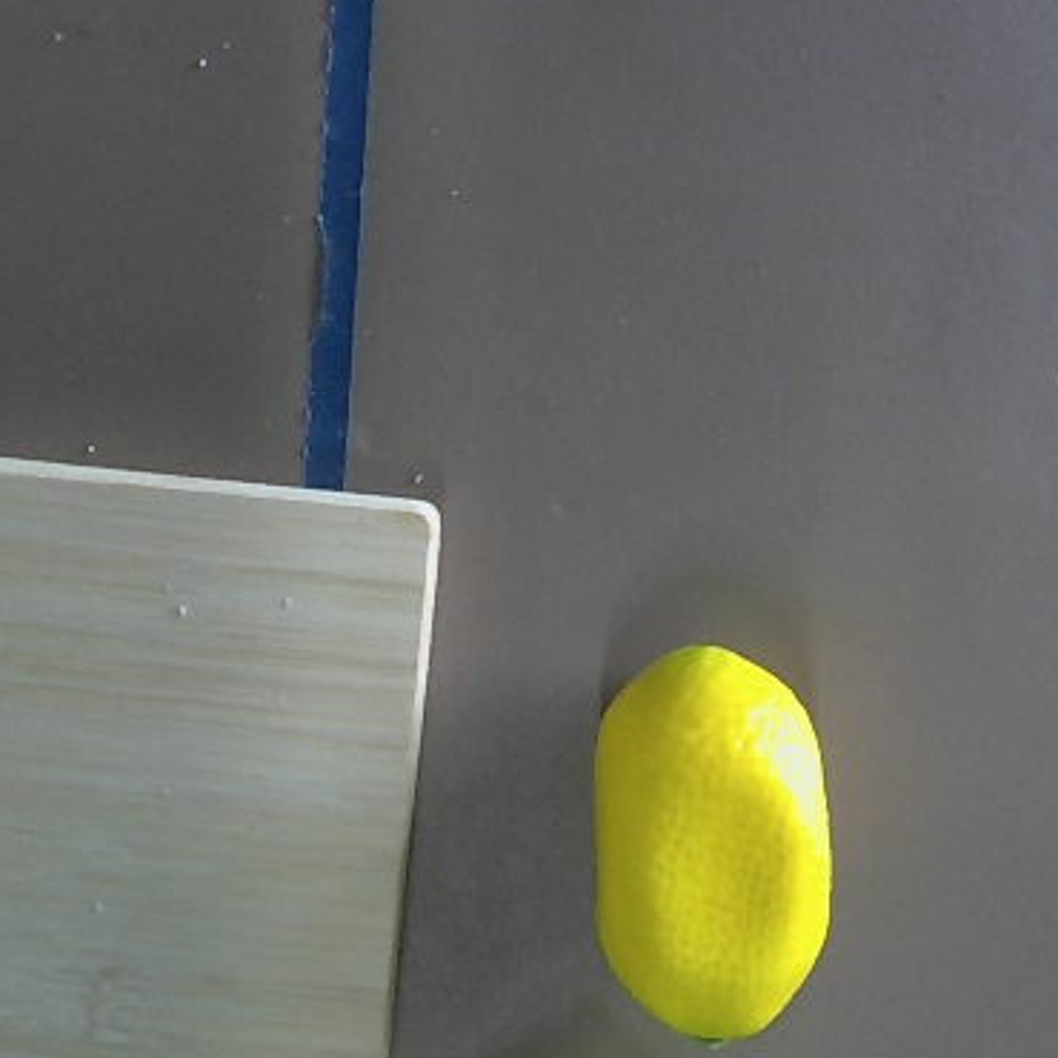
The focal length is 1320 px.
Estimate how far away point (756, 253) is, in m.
0.32
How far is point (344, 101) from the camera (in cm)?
31.7
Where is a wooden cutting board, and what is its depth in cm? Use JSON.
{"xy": [70, 727], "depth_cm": 31.0}
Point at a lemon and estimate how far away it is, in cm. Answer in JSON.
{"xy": [710, 807], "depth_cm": 28.3}
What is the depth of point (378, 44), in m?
0.32
